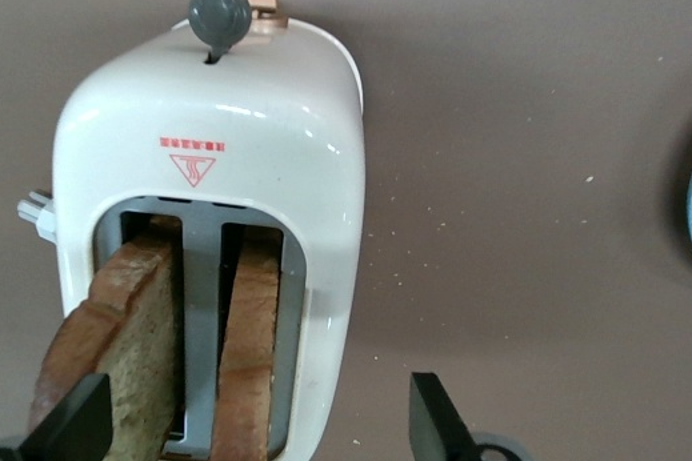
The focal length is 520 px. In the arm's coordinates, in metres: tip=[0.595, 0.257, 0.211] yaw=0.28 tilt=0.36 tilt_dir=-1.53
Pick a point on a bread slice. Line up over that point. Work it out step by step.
Bread slice: pixel (242, 413)
Spot straight below the gripper: (269, 349)
Gap right in the image ≈ -0.007 m
Gap up in the image ≈ -0.009 m
Image right, in the arm's axes = (cos(yaw), sin(yaw)) = (cos(0.28), sin(0.28)) = (0.961, 0.276)
Image up, in the arm's axes = (-sin(yaw), cos(yaw)) = (-0.276, 0.961)
Move = gap right * image right + gap up * image up = -0.007 * (0.961, 0.276) + (-0.009) * (-0.276, 0.961) = (-0.004, -0.011) m
New position = tip + move = (0.595, 0.257) + (-0.004, -0.011) = (0.591, 0.246) m
Distance to move = sqrt((-0.004)^2 + (-0.011)^2) = 0.012 m
Lined up to begin with (within 0.02 m)? 0.012 < 0.02, so yes
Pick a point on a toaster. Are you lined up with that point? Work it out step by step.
Toaster: pixel (242, 137)
Spot straight below the gripper: (269, 349)
Gap right in the image ≈ -0.012 m
Gap up in the image ≈ 0.065 m
Image right, in the arm's axes = (cos(yaw), sin(yaw)) = (cos(0.28), sin(0.28)) = (0.961, 0.276)
Image up, in the arm's axes = (-sin(yaw), cos(yaw)) = (-0.276, 0.961)
Move = gap right * image right + gap up * image up = -0.012 * (0.961, 0.276) + 0.065 * (-0.276, 0.961) = (-0.029, 0.059) m
New position = tip + move = (0.595, 0.257) + (-0.029, 0.059) = (0.566, 0.316) m
Distance to move = sqrt((-0.029)^2 + 0.059^2) = 0.066 m
Lined up (within 0.02 m)? 0.066 >= 0.02, so no
